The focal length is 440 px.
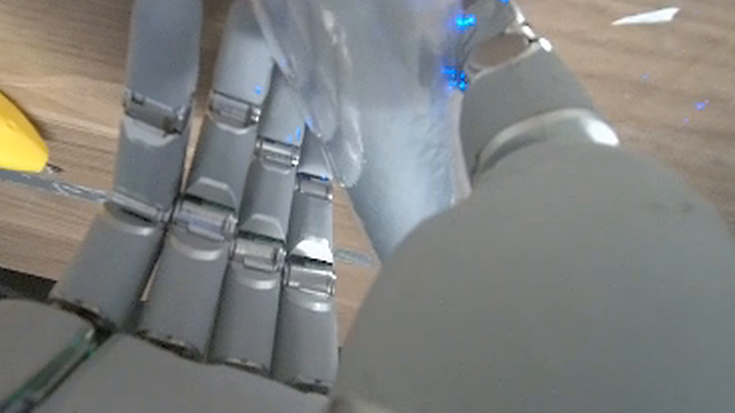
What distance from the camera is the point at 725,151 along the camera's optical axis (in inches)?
6.10

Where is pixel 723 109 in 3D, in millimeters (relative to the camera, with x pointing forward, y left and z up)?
(142, -91, 22)

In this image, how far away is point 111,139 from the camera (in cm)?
18.0

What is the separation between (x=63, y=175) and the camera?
0.21 m

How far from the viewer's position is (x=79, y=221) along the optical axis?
256mm

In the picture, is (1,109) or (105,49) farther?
(1,109)

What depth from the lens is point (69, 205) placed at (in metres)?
0.24

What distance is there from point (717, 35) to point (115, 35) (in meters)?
0.16

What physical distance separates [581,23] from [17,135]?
20.1 cm

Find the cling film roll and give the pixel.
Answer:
(333, 43)

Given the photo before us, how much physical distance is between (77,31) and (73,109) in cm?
4.4

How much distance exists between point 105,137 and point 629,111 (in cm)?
18.8

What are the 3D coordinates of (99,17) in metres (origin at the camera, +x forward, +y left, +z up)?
(0.130, 0.083, 0.054)

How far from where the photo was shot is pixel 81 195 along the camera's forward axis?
228 mm

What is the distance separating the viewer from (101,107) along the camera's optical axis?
16.4 centimetres

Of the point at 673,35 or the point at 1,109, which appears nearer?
the point at 673,35

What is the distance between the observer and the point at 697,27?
0.12 meters
